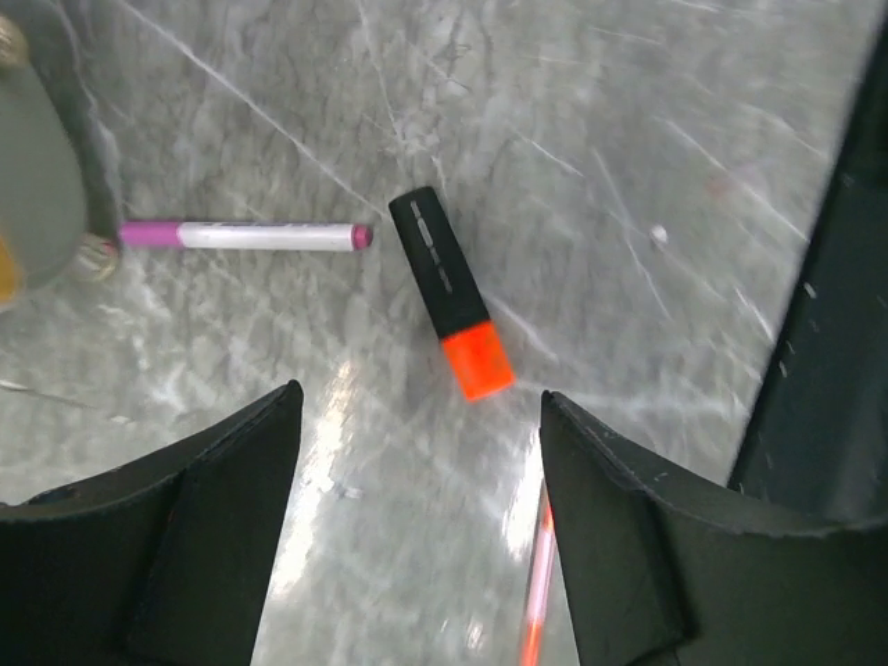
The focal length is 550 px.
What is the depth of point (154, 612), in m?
0.075
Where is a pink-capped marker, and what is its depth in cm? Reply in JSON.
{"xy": [294, 236], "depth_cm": 26.8}
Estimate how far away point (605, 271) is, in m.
0.275
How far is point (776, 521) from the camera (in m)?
0.066
